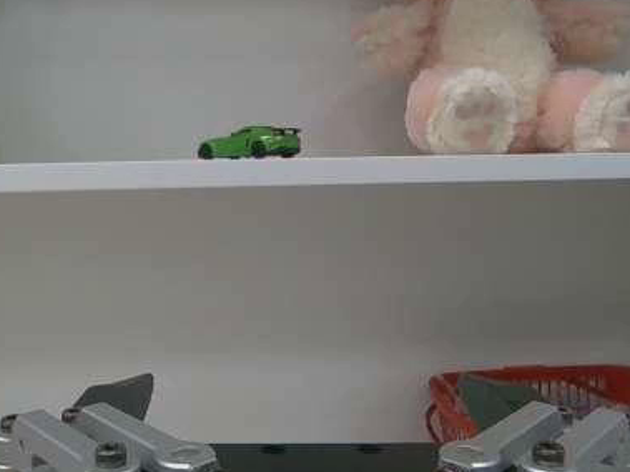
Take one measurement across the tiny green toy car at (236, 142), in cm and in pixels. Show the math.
Actual span ≈ 7.7 cm
Edges: (201, 142), (300, 142)
Span in pixels = 300 − 201 = 99 px
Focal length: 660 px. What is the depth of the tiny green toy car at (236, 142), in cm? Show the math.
Depth = focal length × actual span ÷ span in pixels = 660 × 7.7 ÷ 99 = 51.3 cm
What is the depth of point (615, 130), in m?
0.480
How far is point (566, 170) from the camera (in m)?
0.458
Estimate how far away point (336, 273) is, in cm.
69.5
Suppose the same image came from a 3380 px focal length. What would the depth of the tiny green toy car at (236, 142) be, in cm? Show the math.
Depth = focal length × actual span ÷ span in pixels = 3380 × 7.7 ÷ 99 = 262.9 cm
